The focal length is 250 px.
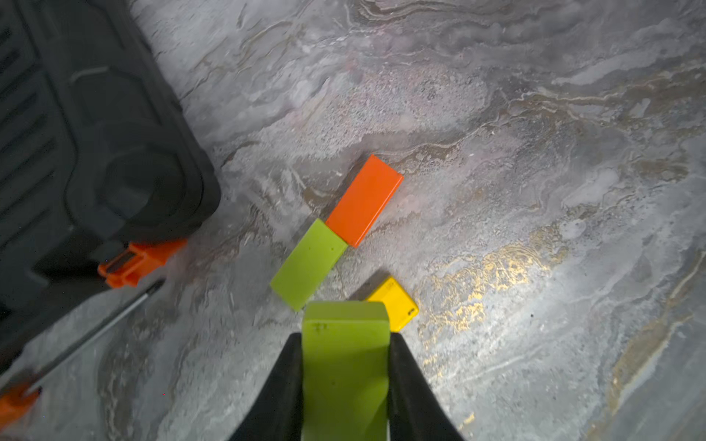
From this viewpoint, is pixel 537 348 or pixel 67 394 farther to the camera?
pixel 67 394

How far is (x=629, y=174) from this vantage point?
16.8cm

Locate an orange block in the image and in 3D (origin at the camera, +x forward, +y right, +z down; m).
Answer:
(364, 200), at (0.179, 0.012, -0.005)

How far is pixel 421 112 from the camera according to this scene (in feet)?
0.63

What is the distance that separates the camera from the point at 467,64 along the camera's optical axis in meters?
0.19

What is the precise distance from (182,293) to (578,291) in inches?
11.83

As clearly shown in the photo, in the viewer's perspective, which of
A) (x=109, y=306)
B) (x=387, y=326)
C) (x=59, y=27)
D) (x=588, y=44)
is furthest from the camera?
(x=109, y=306)

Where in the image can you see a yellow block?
(393, 304)

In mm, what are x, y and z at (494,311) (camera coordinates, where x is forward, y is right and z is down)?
(173, 103, 67)

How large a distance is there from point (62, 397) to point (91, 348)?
0.05m

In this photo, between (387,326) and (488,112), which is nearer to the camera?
(387,326)

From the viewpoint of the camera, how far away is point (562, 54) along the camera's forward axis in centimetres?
17.8

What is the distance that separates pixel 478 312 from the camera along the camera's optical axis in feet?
0.57

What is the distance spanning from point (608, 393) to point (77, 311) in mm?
422

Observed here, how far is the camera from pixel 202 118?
21.8cm

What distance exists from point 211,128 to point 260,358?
18.5cm

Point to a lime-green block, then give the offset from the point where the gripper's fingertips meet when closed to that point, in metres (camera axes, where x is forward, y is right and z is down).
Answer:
(346, 366), offset (-0.015, -0.001, -0.002)

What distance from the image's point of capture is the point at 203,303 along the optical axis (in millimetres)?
207

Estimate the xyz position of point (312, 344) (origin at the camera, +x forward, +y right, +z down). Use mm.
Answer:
(80, -12, 41)

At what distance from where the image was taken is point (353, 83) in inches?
7.91
